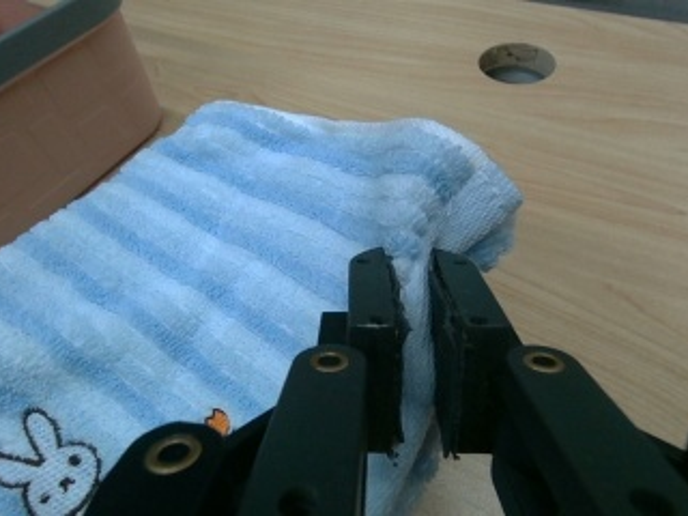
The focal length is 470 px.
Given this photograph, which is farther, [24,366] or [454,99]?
[454,99]

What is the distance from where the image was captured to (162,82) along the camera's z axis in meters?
0.339

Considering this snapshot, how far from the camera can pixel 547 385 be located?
6.2 centimetres

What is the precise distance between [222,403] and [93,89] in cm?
21.3

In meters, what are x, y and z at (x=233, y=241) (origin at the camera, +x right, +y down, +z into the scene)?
(-0.036, -0.005, 0.154)

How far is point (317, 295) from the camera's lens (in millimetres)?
127

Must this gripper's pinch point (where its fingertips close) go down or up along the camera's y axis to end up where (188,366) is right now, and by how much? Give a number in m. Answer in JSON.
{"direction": "down", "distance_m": 0.021}

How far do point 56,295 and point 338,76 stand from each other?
23.7 cm

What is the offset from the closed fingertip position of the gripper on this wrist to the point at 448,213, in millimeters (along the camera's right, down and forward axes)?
(14, -18, 12)

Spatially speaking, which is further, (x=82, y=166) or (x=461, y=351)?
(x=82, y=166)

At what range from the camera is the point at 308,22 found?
368mm

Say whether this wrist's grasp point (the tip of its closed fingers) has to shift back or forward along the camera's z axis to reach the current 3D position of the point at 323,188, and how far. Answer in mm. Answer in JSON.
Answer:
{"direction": "forward", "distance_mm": 49}

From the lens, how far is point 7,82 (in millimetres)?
215

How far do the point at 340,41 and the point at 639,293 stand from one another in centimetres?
26.5

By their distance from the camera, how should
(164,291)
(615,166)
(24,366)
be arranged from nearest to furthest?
(24,366), (164,291), (615,166)

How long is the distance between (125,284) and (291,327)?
0.057m

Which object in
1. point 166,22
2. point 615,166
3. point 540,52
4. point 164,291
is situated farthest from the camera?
point 166,22

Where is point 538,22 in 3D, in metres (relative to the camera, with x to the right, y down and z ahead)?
(0.141, -0.170, 0.329)

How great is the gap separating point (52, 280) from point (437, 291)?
11.6cm

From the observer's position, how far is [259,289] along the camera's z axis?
0.136 meters

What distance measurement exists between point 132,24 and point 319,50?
0.585ft

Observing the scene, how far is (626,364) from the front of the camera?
17.4 cm

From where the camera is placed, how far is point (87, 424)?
111 mm

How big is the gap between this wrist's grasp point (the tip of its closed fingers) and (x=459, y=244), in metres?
0.024

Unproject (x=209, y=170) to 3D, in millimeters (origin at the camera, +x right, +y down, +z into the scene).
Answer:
(-50, -33, 179)

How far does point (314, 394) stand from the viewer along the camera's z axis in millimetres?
62

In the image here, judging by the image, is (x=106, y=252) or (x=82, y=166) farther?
(x=82, y=166)
